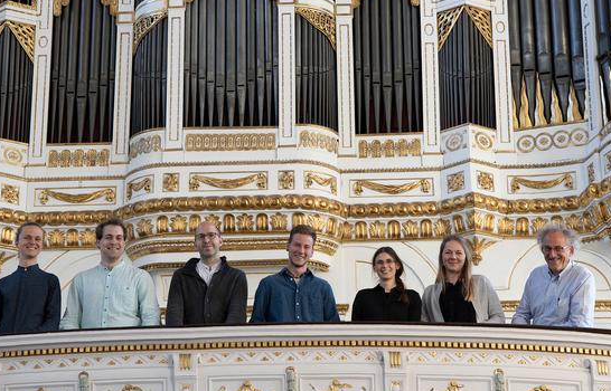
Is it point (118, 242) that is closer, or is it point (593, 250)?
point (118, 242)

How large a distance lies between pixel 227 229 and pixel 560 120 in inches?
122

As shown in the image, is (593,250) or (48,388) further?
(593,250)

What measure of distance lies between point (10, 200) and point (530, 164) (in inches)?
181

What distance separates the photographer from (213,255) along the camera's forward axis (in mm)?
10573

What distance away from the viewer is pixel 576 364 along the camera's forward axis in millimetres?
10367

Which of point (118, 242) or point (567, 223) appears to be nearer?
point (118, 242)

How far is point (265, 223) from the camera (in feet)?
46.6

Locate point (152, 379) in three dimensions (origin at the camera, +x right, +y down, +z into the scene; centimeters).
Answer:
(-95, 115, 1033)

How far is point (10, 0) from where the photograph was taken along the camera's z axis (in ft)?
50.6

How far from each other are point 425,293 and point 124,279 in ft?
6.42

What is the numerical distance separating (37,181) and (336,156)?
2685 millimetres

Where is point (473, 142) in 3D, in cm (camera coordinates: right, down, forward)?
(147, -46, 1455)

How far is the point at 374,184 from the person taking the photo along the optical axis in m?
14.6

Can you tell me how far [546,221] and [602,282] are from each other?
0.70 meters

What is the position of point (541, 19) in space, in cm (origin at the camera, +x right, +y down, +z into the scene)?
(213, -159, 1505)

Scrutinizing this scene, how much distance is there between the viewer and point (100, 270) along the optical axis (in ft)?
35.2

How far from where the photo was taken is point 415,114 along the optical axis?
14.9 meters

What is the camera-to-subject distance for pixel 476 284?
1065 cm

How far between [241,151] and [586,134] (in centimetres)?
301

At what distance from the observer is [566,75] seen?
14.8 metres
